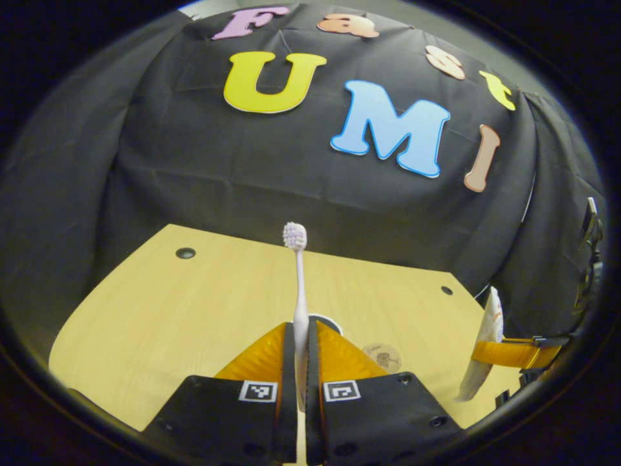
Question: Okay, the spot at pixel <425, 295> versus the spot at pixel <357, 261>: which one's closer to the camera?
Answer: the spot at pixel <425, 295>

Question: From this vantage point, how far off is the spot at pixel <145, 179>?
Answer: 55.1 cm

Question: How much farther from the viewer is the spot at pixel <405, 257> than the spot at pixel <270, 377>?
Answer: 66.5 cm

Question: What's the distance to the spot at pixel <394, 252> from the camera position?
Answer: 72.5 cm

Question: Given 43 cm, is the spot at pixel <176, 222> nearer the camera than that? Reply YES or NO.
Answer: NO

